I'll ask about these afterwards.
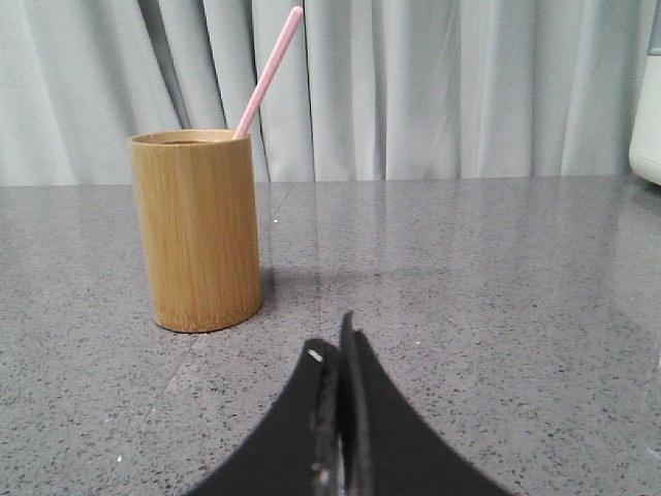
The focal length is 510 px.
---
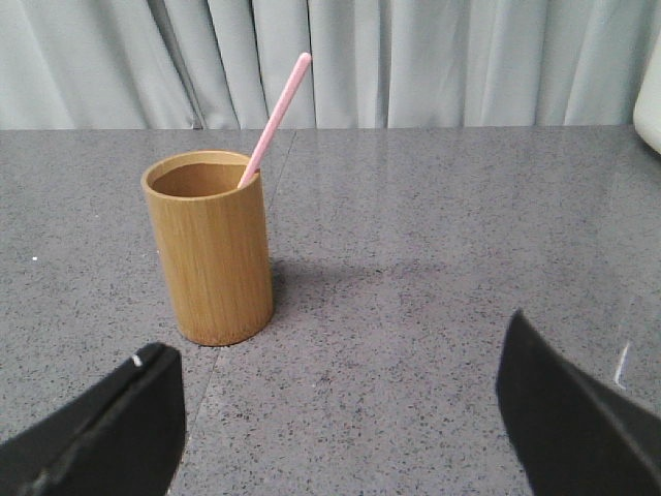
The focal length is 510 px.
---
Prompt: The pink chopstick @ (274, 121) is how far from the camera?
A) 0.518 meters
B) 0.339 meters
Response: B

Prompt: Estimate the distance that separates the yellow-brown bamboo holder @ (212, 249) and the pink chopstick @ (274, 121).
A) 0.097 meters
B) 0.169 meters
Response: A

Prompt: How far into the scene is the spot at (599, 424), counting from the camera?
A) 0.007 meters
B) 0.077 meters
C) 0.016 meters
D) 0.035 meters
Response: B

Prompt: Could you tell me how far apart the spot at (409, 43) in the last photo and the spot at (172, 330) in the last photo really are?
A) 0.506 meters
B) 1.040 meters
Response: A

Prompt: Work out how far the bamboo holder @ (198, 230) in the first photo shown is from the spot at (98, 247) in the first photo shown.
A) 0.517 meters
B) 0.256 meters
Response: B

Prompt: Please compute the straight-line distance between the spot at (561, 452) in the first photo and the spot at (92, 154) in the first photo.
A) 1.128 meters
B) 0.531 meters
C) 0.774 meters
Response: C

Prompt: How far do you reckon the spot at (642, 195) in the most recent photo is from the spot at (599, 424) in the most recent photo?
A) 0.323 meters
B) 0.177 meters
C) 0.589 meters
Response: C

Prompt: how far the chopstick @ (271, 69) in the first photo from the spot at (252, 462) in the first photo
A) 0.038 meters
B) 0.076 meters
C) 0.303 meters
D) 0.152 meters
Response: C

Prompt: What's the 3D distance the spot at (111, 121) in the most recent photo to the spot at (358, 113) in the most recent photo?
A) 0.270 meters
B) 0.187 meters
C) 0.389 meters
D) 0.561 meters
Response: C

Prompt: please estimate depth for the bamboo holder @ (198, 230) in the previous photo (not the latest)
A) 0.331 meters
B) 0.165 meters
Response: A

